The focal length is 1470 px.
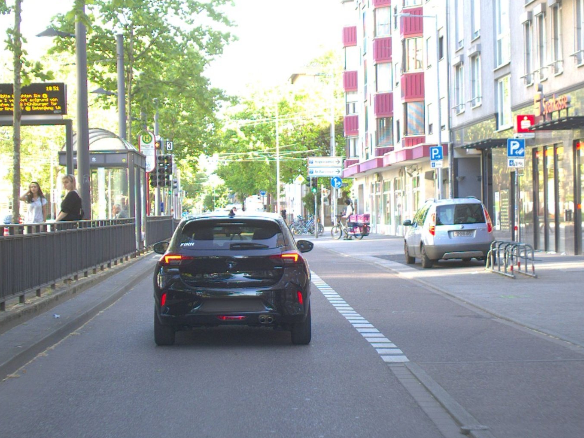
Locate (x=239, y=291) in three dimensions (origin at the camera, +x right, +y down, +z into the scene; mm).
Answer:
(-531, 735, 14948)

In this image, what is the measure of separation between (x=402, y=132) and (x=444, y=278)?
45.1 metres

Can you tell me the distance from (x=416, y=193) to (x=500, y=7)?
75.3 ft

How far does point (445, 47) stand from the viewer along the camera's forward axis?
2395 inches

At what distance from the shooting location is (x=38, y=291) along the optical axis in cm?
1803

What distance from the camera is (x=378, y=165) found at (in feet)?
249

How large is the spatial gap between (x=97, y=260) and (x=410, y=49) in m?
49.4

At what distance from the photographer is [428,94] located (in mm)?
63539

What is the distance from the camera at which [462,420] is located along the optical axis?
10735 millimetres

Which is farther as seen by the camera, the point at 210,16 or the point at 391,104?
the point at 391,104

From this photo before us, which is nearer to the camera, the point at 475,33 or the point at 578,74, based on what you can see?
the point at 578,74

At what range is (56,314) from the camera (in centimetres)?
1856

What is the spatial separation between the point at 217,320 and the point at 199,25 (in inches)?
1200

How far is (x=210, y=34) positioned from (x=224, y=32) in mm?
659

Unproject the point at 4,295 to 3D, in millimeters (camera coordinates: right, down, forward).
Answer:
(-3096, 822, 15789)

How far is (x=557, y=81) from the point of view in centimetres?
4121

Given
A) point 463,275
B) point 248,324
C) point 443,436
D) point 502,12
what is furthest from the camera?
point 502,12

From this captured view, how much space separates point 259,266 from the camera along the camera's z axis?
1491 cm

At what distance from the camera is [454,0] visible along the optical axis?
191ft

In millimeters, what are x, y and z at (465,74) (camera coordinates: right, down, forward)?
(6589, -5451, 56176)

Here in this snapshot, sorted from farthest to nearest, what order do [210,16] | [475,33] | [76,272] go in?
[475,33] > [210,16] > [76,272]

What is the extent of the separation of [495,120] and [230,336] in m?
36.3

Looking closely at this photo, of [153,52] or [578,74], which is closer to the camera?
[578,74]
